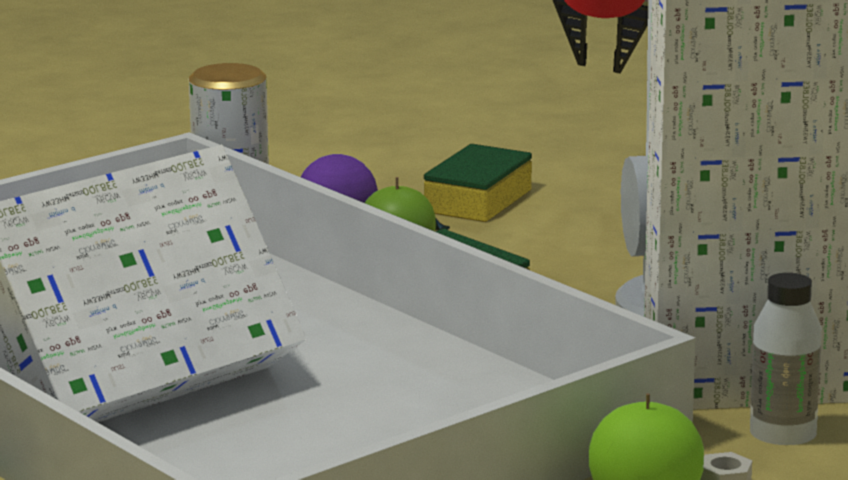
the bottle near (786, 363) depth from viewpoint: 1.81 meters
the box near (139, 286) depth from viewpoint: 1.85 meters
the sponge near (478, 182) depth from viewpoint: 2.24 meters
the spot at pixel (594, 104) depth from viewpoint: 2.56 meters
